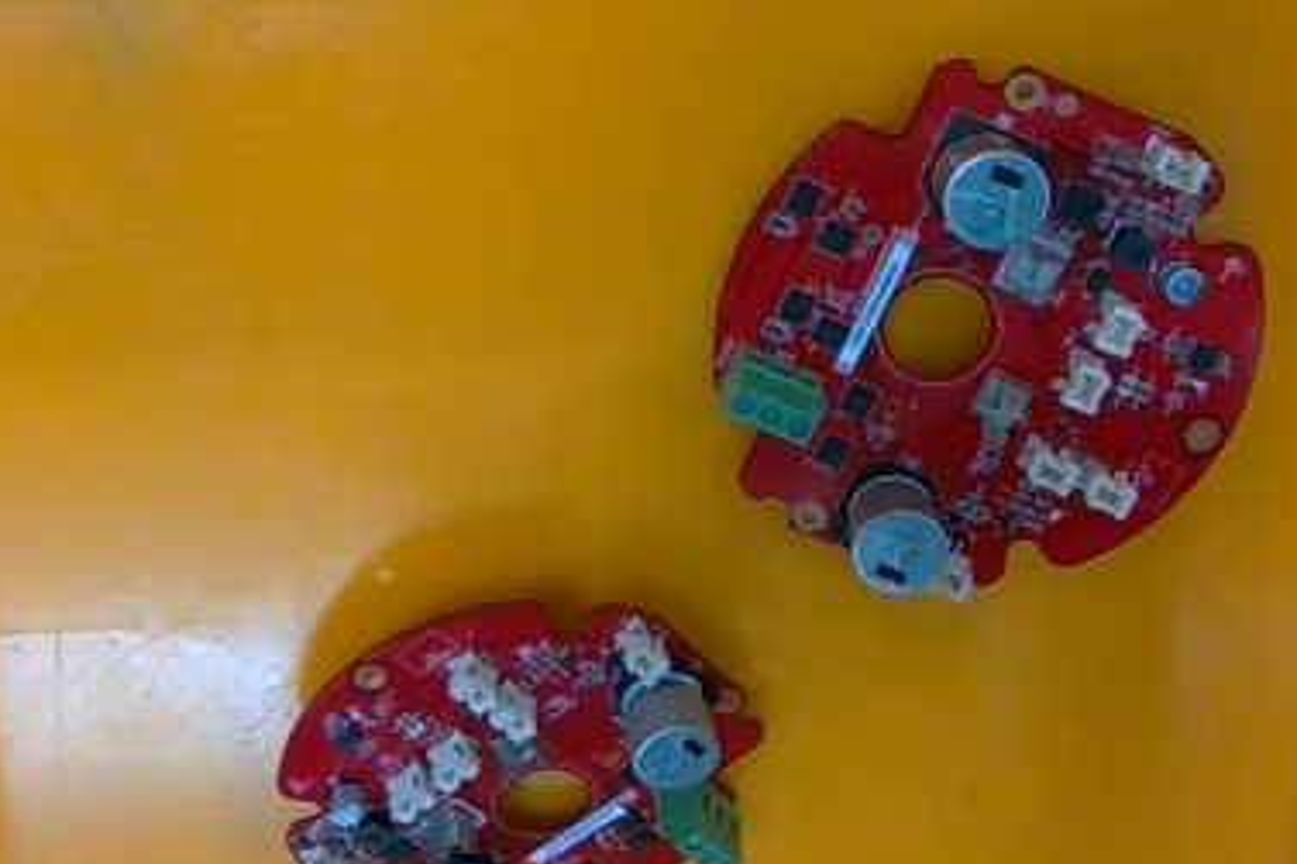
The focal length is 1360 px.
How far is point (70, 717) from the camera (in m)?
0.268
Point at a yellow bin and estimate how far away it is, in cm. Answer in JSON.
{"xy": [273, 18], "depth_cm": 21.7}
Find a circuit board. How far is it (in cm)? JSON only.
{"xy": [1109, 363], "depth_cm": 22.9}
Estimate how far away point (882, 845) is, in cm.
28.6
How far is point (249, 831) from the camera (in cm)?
28.0
